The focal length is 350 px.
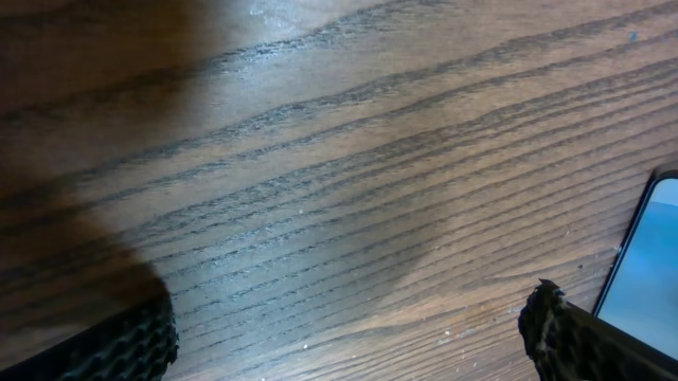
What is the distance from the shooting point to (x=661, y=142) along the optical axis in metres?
0.162

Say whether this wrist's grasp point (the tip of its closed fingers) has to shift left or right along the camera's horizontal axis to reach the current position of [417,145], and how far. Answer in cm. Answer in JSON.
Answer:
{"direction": "right", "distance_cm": 2.5}

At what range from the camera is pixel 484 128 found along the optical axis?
0.114m

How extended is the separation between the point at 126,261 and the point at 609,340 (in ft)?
0.353

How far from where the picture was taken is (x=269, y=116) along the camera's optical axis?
0.084m

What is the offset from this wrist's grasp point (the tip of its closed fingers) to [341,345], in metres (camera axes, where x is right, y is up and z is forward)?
(0.002, -0.027, 0.040)

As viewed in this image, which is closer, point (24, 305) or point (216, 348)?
point (24, 305)

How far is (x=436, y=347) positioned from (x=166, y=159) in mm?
148

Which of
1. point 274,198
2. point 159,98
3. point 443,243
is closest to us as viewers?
point 159,98

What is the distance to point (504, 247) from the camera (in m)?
0.150

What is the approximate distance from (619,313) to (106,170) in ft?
0.901

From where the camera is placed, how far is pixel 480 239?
0.461 feet

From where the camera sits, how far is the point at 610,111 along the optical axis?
0.136 m

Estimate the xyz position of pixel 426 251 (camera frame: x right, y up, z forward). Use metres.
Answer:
(0.033, -0.023, 0.130)

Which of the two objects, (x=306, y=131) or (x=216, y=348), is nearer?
(x=306, y=131)

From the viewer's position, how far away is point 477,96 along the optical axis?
0.107 meters

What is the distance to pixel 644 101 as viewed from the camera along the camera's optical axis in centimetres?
14.2

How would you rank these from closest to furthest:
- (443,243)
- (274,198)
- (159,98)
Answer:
(159,98), (274,198), (443,243)

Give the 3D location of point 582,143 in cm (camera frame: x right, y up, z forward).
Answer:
(9.8, 2.0, 13.8)

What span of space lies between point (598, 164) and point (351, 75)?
128 millimetres

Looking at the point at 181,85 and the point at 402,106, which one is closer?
the point at 181,85

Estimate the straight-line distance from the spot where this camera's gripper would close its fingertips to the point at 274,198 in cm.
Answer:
3.6

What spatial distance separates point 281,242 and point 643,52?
5.90 inches

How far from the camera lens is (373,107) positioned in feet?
0.309

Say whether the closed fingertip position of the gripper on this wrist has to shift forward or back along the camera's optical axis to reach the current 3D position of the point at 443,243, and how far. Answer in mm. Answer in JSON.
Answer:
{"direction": "forward", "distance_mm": 37}

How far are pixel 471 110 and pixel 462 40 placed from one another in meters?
0.022

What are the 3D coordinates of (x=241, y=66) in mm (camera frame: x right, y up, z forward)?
(-22, 28, 76)
